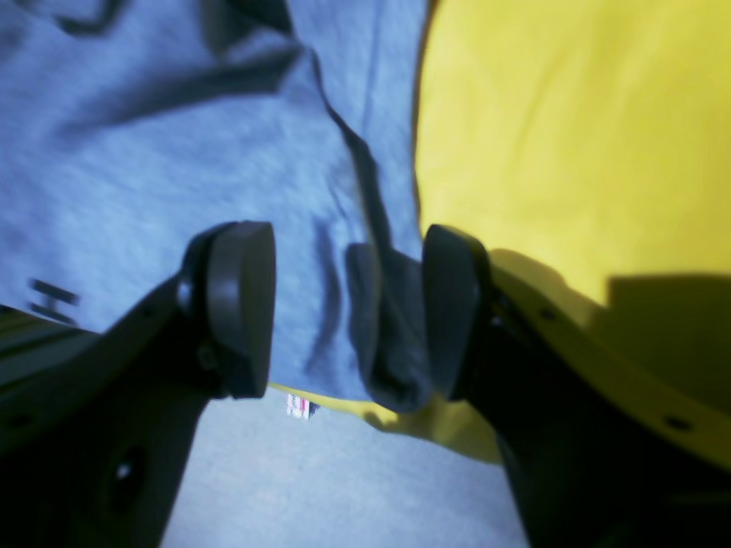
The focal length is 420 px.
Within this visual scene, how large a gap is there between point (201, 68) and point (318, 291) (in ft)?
0.36

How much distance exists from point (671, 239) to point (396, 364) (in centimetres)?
10.3

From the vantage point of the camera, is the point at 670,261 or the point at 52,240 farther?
the point at 52,240

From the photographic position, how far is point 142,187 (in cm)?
19.9

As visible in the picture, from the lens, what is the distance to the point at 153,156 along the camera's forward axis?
194 millimetres

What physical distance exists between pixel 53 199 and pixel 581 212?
0.25 meters

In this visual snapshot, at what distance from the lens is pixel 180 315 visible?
0.08m

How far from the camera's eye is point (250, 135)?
0.590ft

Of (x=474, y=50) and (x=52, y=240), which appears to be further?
(x=52, y=240)

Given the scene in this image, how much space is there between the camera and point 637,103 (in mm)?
142

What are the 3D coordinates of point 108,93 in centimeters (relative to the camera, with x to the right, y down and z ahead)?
(-12.3, -8.6, 19.2)

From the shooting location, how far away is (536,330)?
0.242ft

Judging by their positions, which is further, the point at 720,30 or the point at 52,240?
the point at 52,240

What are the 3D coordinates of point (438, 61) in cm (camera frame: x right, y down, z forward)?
(2.7, -7.9, 15.7)

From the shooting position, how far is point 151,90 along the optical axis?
0.614 feet

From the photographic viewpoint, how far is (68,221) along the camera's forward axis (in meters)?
0.21

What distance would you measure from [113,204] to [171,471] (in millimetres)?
174

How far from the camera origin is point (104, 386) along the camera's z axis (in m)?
0.06

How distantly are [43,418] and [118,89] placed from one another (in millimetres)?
191

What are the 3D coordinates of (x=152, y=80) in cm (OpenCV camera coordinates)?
(-9.7, -8.9, 18.5)
